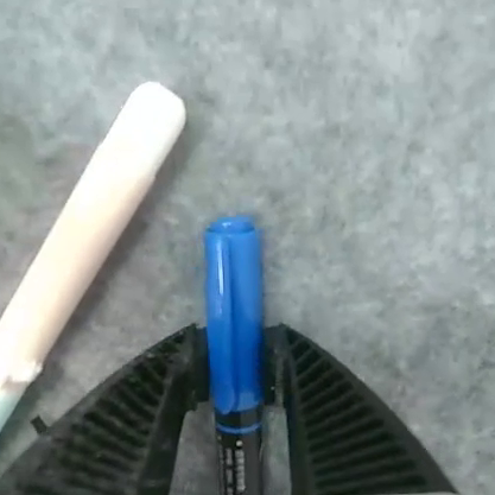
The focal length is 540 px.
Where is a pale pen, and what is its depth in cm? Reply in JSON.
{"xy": [76, 255], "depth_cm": 10.5}
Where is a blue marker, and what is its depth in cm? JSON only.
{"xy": [230, 303], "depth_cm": 10.8}
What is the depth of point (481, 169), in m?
0.101
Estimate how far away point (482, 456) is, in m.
0.118
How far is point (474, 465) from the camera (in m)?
0.119
